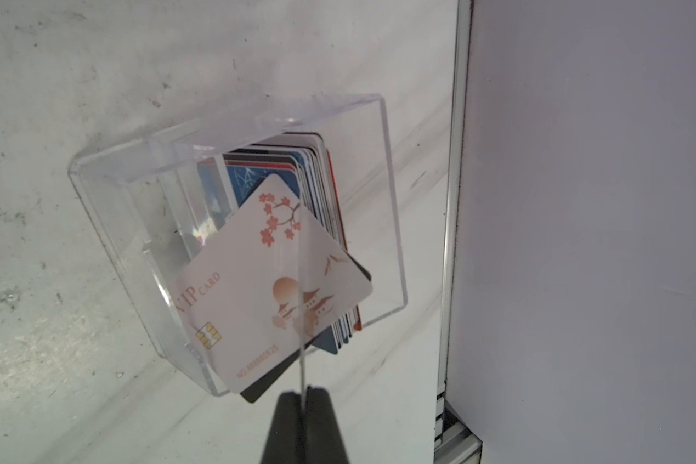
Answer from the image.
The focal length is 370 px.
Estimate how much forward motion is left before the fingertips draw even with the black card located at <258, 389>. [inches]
1.9 inches
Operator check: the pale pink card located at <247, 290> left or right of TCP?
left
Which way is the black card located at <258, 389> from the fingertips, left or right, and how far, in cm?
left by 1.9 centimeters
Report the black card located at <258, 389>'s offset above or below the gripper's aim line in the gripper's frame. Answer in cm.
down by 5.3 centimeters
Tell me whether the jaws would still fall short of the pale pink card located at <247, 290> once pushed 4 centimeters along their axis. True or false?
true
